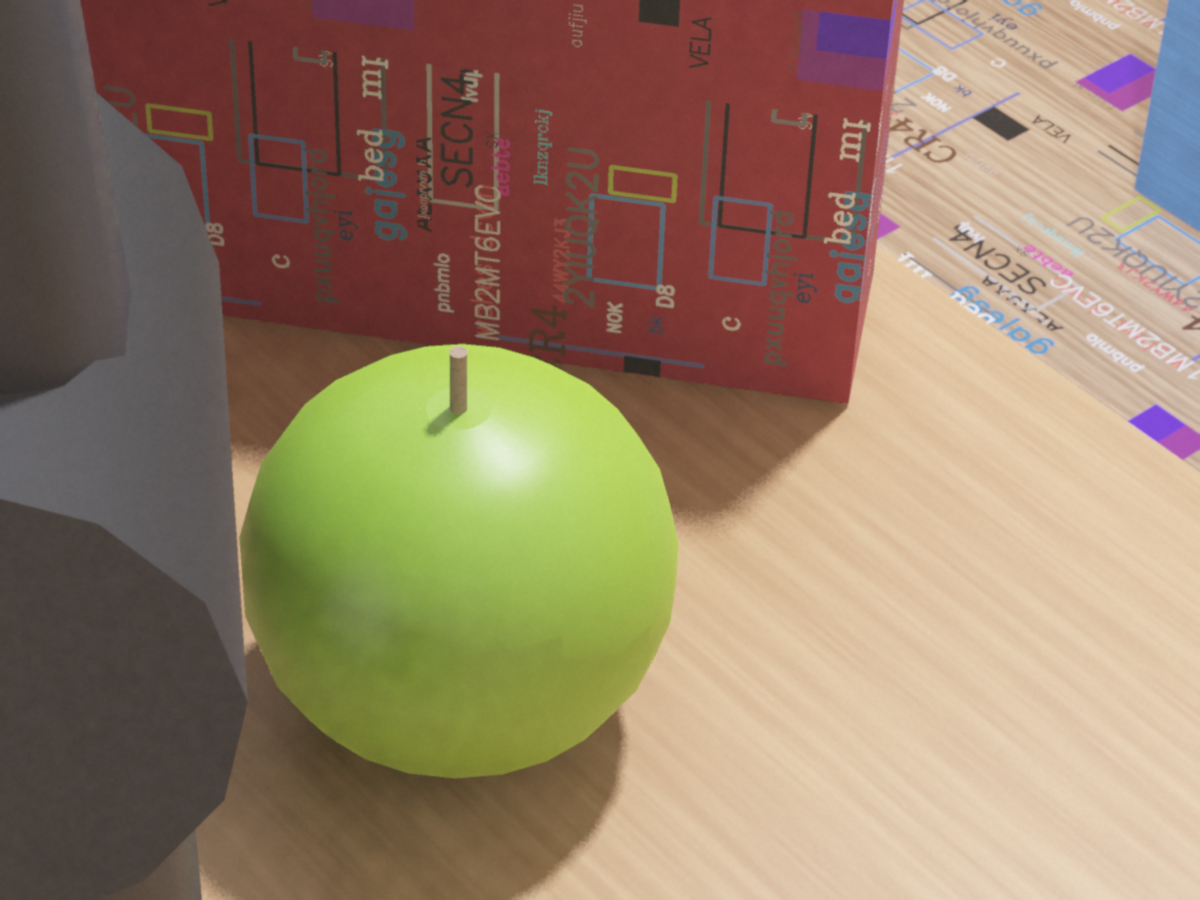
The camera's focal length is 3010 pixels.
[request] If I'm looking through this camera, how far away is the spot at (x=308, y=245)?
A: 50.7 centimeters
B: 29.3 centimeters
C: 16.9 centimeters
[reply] A
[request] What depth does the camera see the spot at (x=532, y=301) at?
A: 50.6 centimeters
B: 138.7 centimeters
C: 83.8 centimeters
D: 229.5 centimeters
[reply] A
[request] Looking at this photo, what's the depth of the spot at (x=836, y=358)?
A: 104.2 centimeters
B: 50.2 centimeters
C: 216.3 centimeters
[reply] B
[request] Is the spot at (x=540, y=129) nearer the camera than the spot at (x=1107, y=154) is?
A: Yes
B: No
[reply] A
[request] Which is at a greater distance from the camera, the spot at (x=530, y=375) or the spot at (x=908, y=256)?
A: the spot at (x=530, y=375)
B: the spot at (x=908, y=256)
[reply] B
